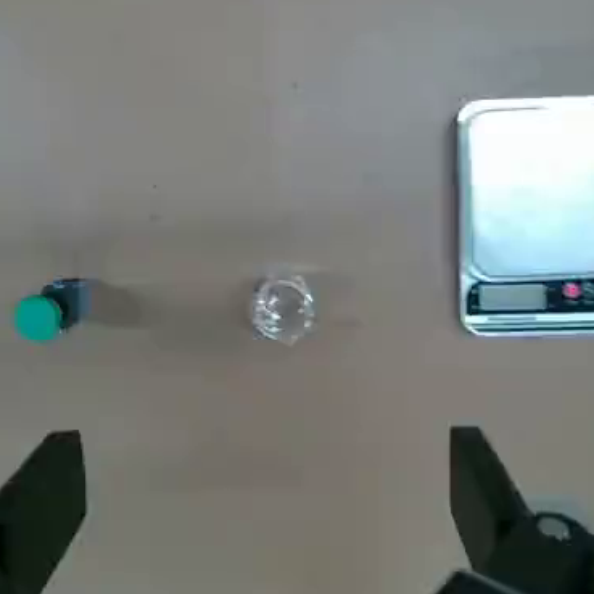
> From the hand camera, give the white scale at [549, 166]'s vertical offset from the gripper centerline.
(A) up by 5 cm
(B) down by 5 cm
A
> How far away from the viewer does the white scale sit?
(A) 113 cm
(B) 51 cm
(C) 23 cm
B
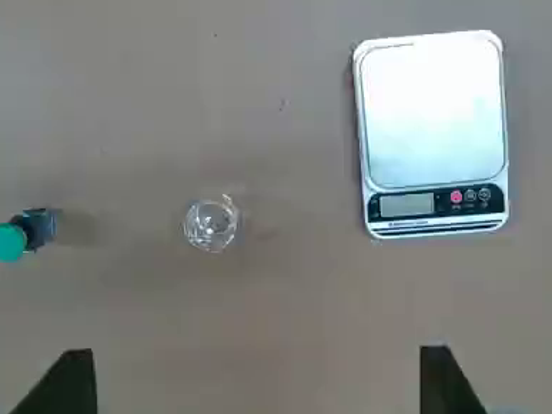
> From the hand camera, give the white scale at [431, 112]'s vertical offset from the gripper centerline.
(A) up by 5 cm
(B) down by 5 cm
A
> How far away from the viewer does the white scale sit?
(A) 54 cm
(B) 81 cm
A
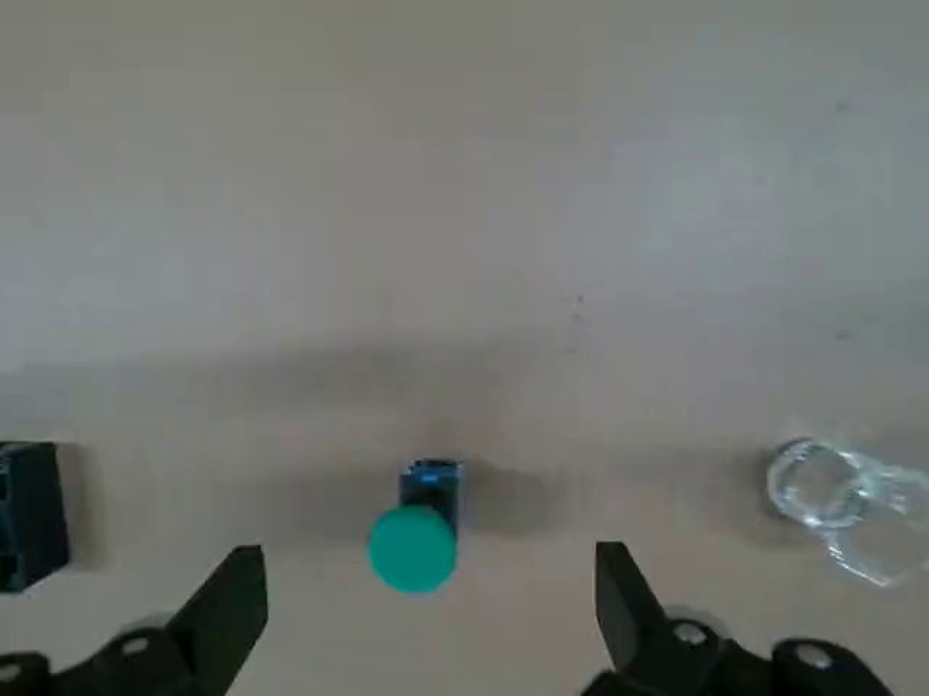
> From the hand camera, give the green button's vertical offset from the gripper centerline.
(A) up by 4 cm
(B) down by 4 cm
B
> How far away from the viewer does the green button sit?
(A) 24 cm
(B) 39 cm
A
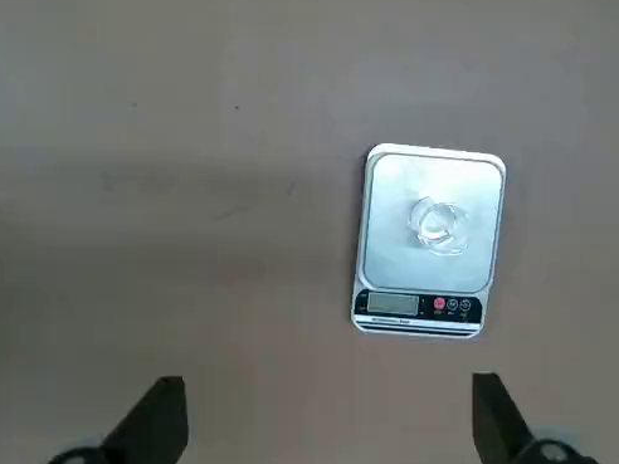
> From the hand camera, give the white scale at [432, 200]'s vertical offset from the gripper centerline.
(A) up by 2 cm
(B) down by 2 cm
A
> How far away from the viewer does the white scale sit?
(A) 50 cm
(B) 98 cm
A
